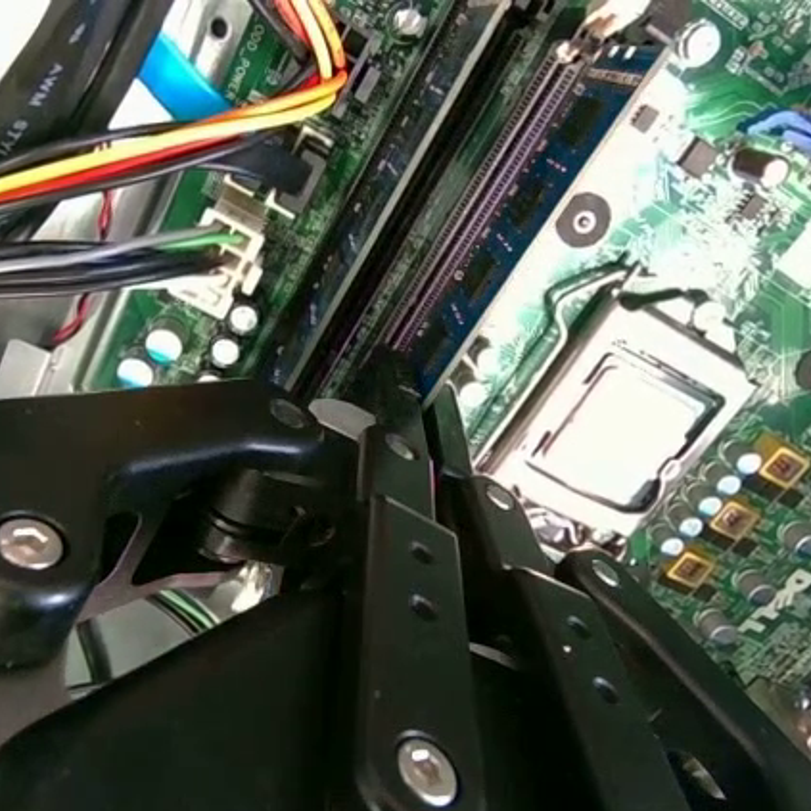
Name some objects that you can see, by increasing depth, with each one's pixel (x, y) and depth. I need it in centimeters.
1. cylindrical capacitor: [754, 165]; 15.3 cm
2. blue RAM stick: [501, 232]; 15.5 cm
3. cylindrical capacitor: [244, 319]; 16.0 cm
4. cylindrical capacitor: [225, 351]; 16.3 cm
5. cylindrical capacitor: [163, 344]; 16.6 cm
6. cylindrical capacitor: [135, 372]; 16.9 cm
7. cylindrical capacitor: [744, 461]; 19.0 cm
8. cylindrical capacitor: [721, 478]; 19.1 cm
9. cylindrical capacitor: [700, 497]; 19.5 cm
10. cylindrical capacitor: [685, 520]; 19.7 cm
11. cylindrical capacitor: [664, 539]; 20.0 cm
12. cylindrical capacitor: [754, 585]; 21.3 cm
13. cylindrical capacitor: [714, 625]; 21.9 cm

